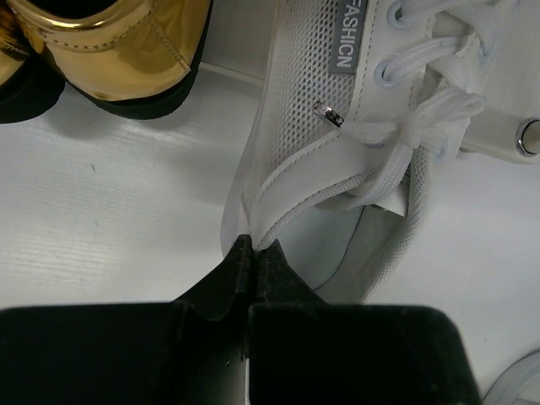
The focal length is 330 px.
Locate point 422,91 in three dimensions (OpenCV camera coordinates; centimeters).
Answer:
(5.5, -4.3, 12.1)

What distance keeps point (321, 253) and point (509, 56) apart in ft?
0.70

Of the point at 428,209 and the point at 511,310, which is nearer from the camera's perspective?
the point at 428,209

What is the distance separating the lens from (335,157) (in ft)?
0.40

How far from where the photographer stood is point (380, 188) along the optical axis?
0.12 meters

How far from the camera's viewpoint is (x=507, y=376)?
0.38 meters

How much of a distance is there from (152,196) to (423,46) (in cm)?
21.5

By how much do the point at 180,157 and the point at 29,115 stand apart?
108 millimetres

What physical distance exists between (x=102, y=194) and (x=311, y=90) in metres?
0.20

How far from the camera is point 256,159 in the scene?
0.467 feet

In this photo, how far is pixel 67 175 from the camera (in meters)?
0.25

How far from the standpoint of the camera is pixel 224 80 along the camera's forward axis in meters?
0.26

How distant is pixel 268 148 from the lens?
135 mm

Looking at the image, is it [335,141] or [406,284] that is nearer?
[335,141]

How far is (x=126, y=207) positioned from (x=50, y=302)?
3.82 inches

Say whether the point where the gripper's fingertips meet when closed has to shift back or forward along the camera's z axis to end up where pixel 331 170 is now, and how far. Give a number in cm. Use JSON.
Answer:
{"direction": "back", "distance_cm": 3.0}

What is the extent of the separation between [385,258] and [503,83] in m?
0.20

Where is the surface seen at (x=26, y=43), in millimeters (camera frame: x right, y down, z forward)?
(-100, -66, 133)

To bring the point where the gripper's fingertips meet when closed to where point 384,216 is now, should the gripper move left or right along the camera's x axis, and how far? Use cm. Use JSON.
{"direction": "right", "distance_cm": 5.5}

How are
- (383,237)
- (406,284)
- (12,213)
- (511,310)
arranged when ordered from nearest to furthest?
(383,237), (12,213), (406,284), (511,310)

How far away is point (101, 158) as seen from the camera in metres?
0.25

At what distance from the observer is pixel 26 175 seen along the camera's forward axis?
241mm

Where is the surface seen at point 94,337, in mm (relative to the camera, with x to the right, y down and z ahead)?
(-17, 13, 32)

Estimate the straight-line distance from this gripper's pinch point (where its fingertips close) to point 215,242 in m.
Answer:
0.14

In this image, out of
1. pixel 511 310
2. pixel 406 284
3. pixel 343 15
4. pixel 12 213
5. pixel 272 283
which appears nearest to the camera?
pixel 272 283

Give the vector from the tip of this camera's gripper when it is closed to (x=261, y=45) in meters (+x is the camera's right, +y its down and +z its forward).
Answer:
(-0.001, -0.116, 0.053)

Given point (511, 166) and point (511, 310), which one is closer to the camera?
point (511, 166)
